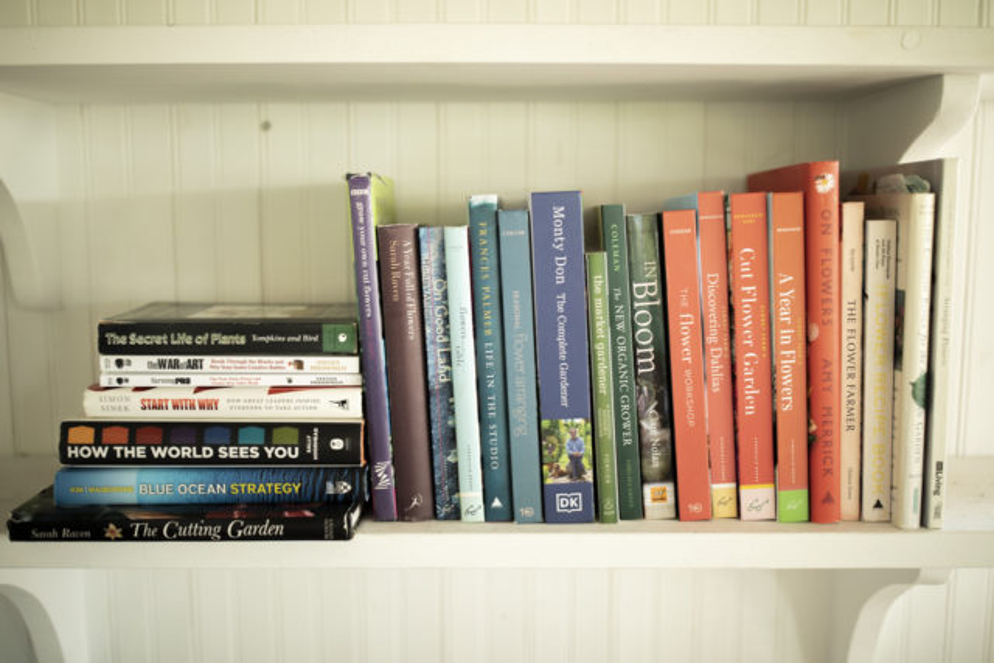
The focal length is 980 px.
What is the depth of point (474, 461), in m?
0.77
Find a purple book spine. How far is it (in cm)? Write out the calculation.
Location: (371, 336)
Edges: (362, 174), (384, 519)
Size in the image = √((384 - 362)² + (519 - 174)²) = 346 px
Actual size ≈ 26.8 cm
Depth = focal length · actual size / size in the image = 980 · 26.8 / 346 = 75.9 cm
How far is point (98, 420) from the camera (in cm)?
76.5
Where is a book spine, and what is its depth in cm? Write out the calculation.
Location: (940, 342)
Edges: (934, 525), (949, 159)
Size in the image = √((949 - 934)² + (525 - 159)²) = 366 px
Actual size ≈ 27.7 cm
Depth = focal length · actual size / size in the image = 980 · 27.7 / 366 = 74.2 cm
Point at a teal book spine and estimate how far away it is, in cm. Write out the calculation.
Location: (491, 357)
Edges: (482, 196), (500, 519)
Size in the image = √((500 - 482)² + (519 - 196)²) = 324 px
Actual size ≈ 25.1 cm
Depth = focal length · actual size / size in the image = 980 · 25.1 / 324 = 75.9 cm
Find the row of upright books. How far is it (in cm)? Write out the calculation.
Location: (659, 353)
Edges: (365, 367), (943, 334)
Size in the image = √((943 - 365)² + (367 - 334)²) = 579 px
Actual size ≈ 44.9 cm
Depth = focal length · actual size / size in the image = 980 · 44.9 / 579 = 76.0 cm
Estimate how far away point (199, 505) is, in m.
0.77
